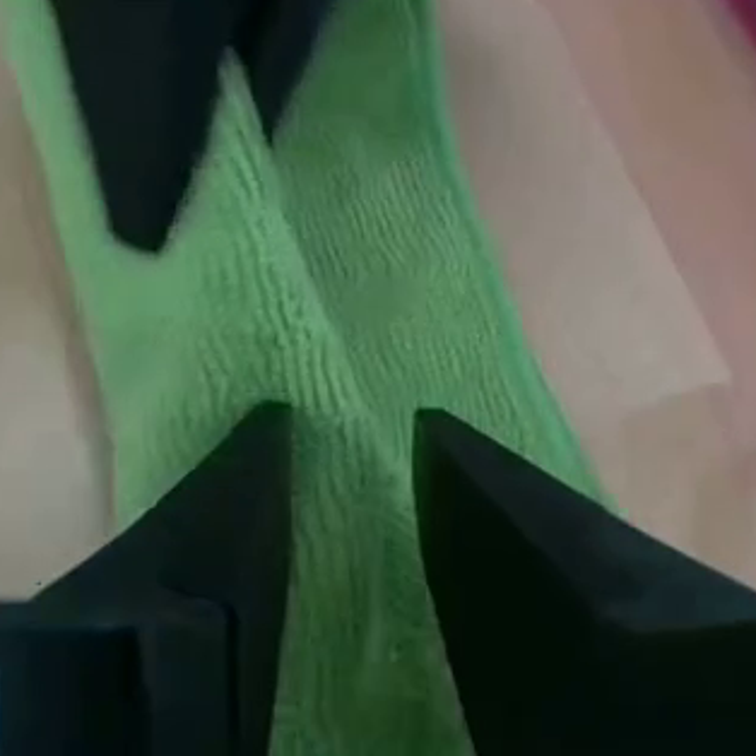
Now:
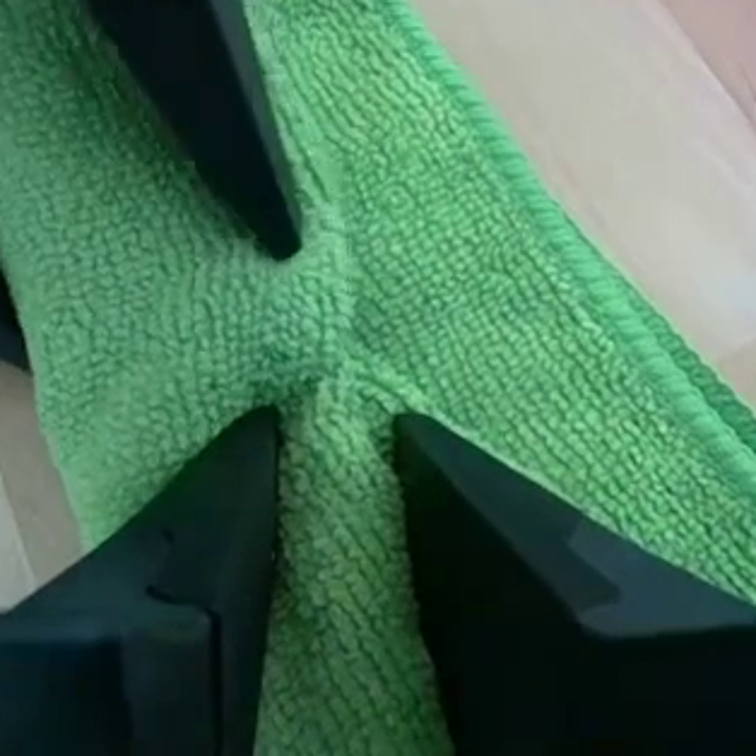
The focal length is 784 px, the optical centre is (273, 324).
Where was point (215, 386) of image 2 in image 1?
moved
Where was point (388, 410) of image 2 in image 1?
moved
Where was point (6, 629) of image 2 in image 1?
on the gripper
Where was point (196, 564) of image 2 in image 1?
on the gripper
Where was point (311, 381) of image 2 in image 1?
moved
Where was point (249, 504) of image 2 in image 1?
on the gripper
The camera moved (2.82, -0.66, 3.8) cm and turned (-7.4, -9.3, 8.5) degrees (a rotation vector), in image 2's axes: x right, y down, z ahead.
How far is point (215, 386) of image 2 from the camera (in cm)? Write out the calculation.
Same point in image 1: it moved, so can't triangulate
Depth: about 10.0 cm
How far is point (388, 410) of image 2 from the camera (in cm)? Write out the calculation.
Same point in image 1: it moved, so can't triangulate
Depth: about 10.2 cm
